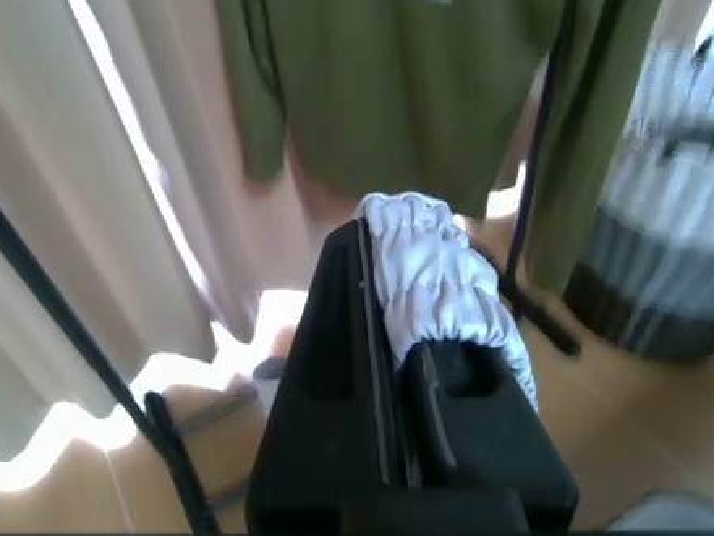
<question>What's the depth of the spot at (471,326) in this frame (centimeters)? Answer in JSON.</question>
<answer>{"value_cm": 8.9}</answer>
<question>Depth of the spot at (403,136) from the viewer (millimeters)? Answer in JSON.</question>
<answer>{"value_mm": 669}</answer>
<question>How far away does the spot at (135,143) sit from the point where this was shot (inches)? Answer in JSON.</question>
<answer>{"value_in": 26.1}</answer>
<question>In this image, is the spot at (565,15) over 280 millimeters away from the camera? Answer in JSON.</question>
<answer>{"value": true}</answer>
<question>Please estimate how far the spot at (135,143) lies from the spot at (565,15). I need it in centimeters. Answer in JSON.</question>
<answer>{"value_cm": 51.5}</answer>
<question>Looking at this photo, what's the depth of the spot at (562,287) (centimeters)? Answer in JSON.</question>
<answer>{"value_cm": 75.1}</answer>
